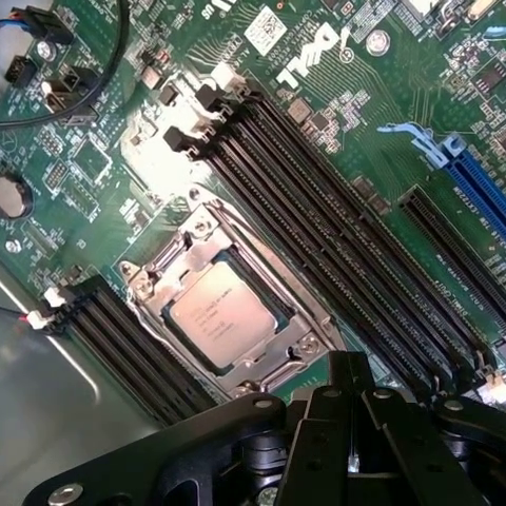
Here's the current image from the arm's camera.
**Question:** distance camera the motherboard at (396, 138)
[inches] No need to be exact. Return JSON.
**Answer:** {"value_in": 6}

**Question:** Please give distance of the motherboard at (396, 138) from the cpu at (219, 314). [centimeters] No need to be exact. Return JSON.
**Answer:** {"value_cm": 10}

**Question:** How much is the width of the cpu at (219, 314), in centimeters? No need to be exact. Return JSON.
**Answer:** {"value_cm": 4}

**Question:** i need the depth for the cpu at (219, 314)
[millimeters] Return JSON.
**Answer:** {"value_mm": 184}

